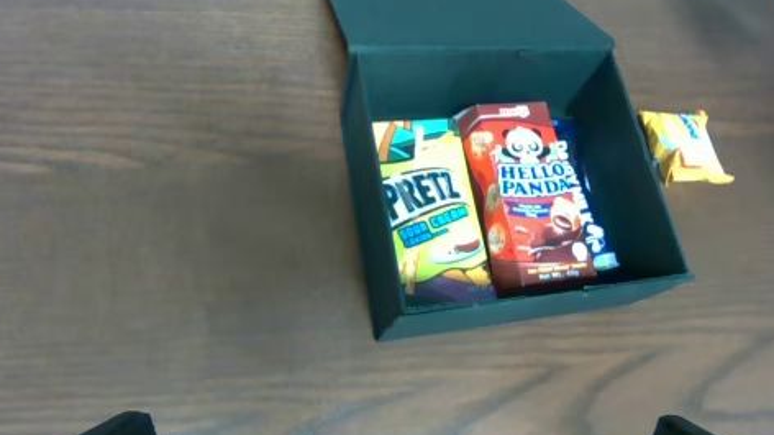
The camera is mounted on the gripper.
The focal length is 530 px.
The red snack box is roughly 7.6cm across.
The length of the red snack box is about 13.8cm.
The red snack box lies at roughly 37.3cm from the camera.
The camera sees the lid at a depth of 41.1cm.
